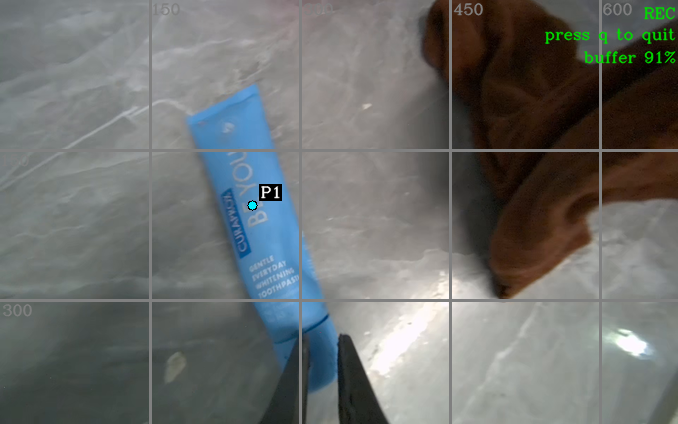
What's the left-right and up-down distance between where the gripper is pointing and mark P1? Left: 3.7 centimeters / up: 3.9 centimeters.
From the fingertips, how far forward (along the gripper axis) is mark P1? Roughly 4.2 centimeters.
